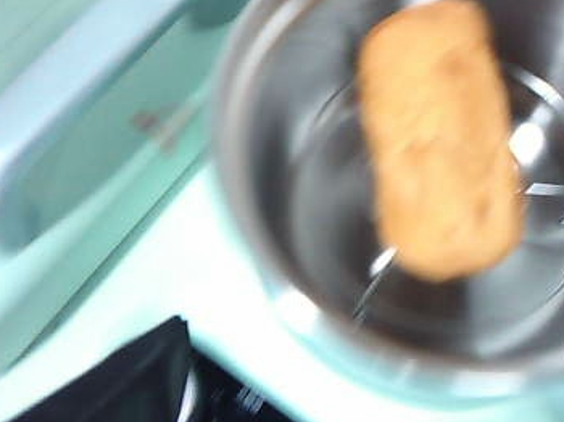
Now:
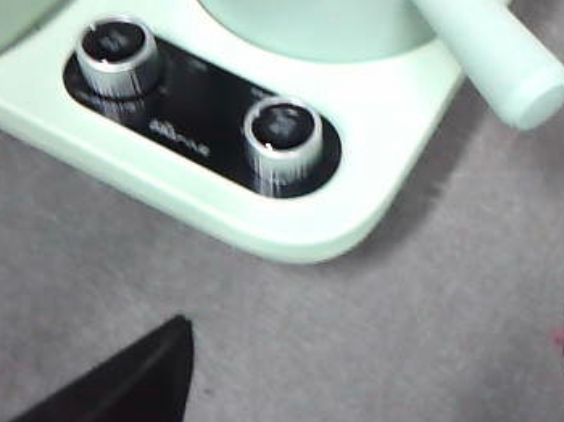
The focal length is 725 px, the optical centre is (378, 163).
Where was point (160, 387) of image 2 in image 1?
on the gripper
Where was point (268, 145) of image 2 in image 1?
out of view
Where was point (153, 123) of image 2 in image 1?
out of view
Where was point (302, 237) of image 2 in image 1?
out of view
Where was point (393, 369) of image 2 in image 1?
out of view
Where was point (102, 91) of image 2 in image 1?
out of view
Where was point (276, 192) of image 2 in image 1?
out of view
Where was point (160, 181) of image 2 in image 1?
out of view
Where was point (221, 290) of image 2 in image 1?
out of view
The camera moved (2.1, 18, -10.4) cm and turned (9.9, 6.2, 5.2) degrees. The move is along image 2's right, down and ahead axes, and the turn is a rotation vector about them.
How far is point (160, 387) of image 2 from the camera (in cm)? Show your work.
Same point in image 1: it moves with the camera, so can't triangulate
Estimated depth: about 10.6 cm
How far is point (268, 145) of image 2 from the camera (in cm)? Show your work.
Same point in image 1: out of view, so can't triangulate
Estimated depth: about 30.2 cm
